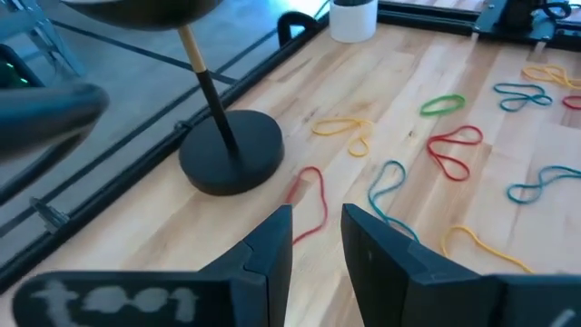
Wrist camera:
* **lens-to-spot at (272, 220) distance:** 9.0 centimetres
* **the spot at (313, 69) camera depth:** 58.2 centimetres
* **camera range to the spot at (405, 230):** 33.4 centimetres
* **the spot at (263, 121) z distance from camera:** 45.3 centimetres
* **the spot at (202, 152) camera depth:** 42.4 centimetres
* **estimated depth of the spot at (211, 20):** 305.7 centimetres
* **depth of the spot at (192, 14):** 24.7 centimetres
